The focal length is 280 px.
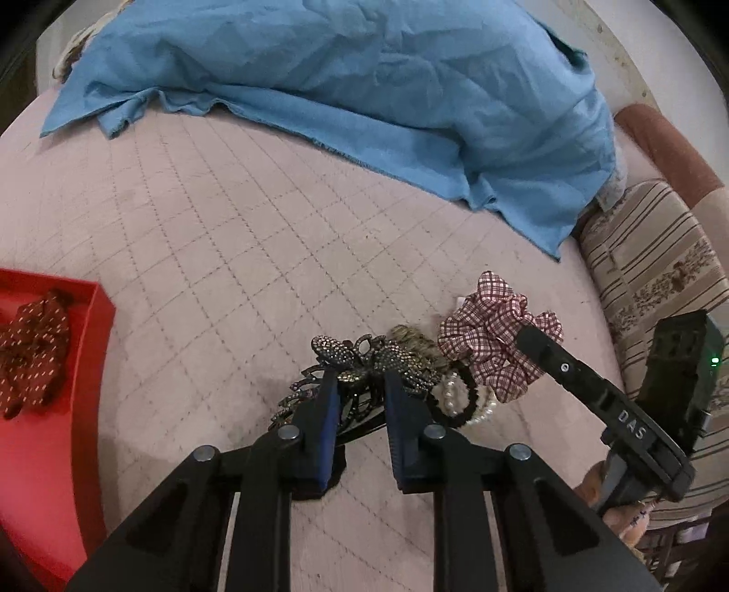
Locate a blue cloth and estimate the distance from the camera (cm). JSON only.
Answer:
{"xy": [364, 92], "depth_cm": 27.8}

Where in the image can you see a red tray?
[68,410]

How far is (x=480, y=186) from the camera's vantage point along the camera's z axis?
1.260 ft

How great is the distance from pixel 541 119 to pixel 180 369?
51.5 cm

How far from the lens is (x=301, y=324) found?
7.70 inches

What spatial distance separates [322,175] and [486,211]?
0.845 feet

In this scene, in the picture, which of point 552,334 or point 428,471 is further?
point 552,334

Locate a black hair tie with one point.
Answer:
[468, 410]

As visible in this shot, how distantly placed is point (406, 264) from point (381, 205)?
77mm

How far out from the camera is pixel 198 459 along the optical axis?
61 millimetres

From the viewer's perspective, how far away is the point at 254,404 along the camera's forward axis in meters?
0.159

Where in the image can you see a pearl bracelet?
(452, 391)

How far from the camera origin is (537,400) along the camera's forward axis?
258 millimetres

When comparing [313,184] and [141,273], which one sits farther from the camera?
[313,184]

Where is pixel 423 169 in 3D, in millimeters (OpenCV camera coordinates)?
(85, -190, 351)

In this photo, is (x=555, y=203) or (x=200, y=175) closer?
(x=200, y=175)

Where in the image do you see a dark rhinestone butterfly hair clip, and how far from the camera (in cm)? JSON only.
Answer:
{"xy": [351, 360], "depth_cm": 13.0}

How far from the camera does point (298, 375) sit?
0.179 metres

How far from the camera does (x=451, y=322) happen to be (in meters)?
0.185

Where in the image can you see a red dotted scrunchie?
[32,351]

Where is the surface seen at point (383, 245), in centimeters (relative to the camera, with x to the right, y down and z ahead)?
(2.0, -5.8, 26.1)

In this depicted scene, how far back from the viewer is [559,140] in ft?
1.034

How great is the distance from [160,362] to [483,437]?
0.852 feet
